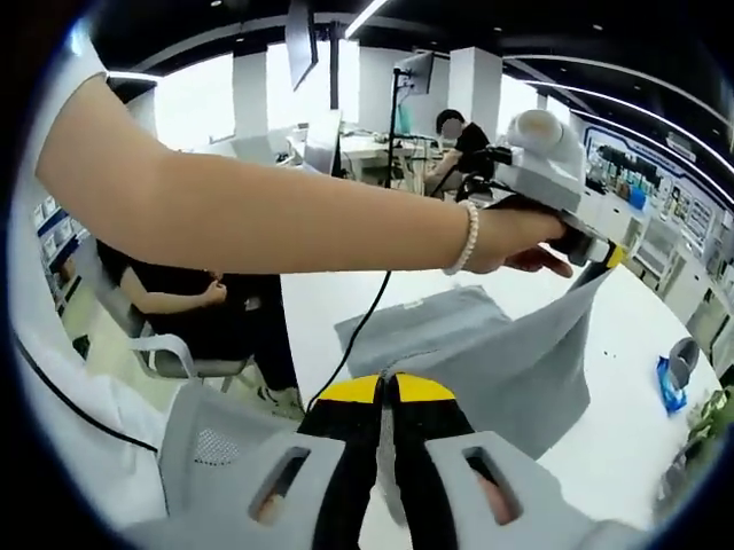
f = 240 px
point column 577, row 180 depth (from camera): 14 centimeters
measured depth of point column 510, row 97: 382 centimeters
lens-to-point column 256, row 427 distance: 21 centimeters
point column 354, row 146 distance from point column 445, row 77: 353 centimeters
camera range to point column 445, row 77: 379 centimeters
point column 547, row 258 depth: 20 centimeters
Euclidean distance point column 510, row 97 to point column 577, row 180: 591 centimeters
